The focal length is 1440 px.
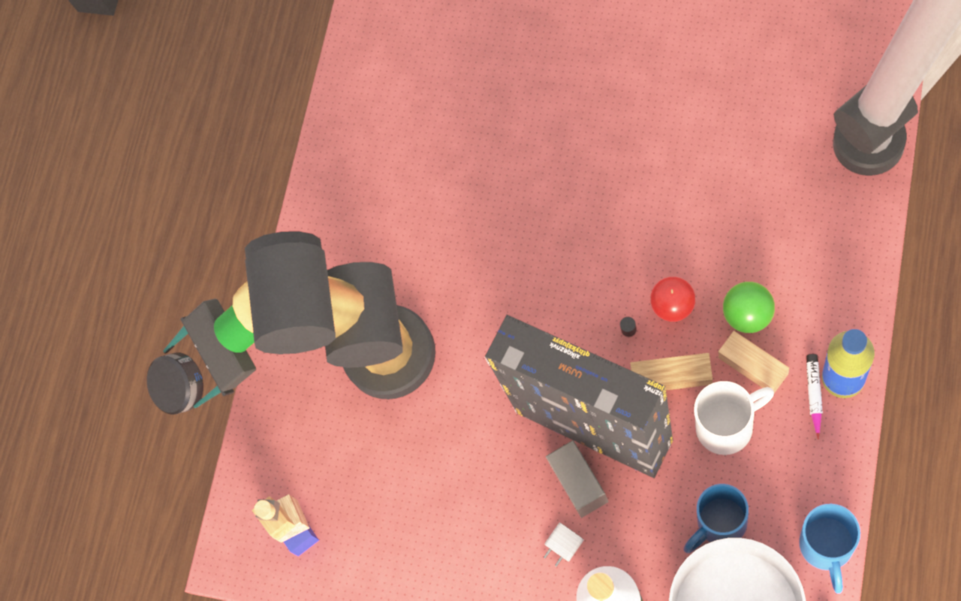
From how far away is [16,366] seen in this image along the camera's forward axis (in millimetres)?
3215

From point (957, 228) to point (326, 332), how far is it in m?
1.69

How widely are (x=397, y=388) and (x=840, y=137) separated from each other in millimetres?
724

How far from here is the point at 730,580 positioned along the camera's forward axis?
190.8cm

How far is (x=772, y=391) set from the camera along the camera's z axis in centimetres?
191.5

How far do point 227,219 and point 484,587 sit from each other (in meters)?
1.52

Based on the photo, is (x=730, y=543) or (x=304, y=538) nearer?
(x=730, y=543)

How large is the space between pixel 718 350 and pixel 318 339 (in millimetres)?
577

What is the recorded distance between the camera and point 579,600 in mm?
1740

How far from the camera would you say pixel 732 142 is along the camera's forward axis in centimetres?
210.6

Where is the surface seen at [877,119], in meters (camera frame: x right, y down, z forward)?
(0.530, -0.242, 1.916)

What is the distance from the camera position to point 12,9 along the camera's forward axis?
3.52m

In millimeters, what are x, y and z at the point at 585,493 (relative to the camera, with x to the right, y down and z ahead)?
(140, 258, 1914)

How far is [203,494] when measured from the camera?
305.2 centimetres

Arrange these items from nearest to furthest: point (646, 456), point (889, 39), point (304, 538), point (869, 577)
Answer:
point (646, 456)
point (304, 538)
point (889, 39)
point (869, 577)

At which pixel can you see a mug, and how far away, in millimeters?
(829, 540), 1904 millimeters

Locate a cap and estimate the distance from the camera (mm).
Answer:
(628,326), 2017 mm

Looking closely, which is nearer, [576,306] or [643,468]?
[643,468]

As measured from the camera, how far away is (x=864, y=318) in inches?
78.49
